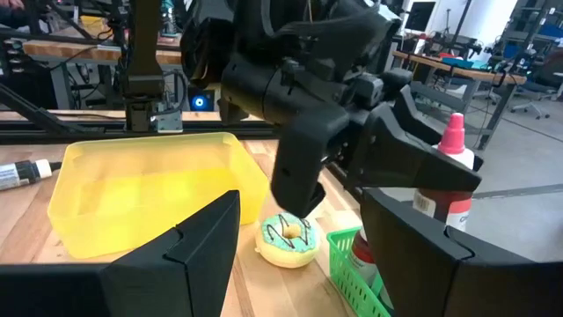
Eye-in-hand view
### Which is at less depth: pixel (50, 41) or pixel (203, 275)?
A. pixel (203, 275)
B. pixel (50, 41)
A

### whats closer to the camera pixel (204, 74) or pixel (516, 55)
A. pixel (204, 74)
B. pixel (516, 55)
A

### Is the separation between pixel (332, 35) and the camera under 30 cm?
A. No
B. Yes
B

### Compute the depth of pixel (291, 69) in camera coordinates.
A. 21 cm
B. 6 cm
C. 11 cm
A

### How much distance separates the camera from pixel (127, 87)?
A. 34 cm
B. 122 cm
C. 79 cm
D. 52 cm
D

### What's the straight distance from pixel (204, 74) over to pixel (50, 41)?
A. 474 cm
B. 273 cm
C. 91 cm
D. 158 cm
D

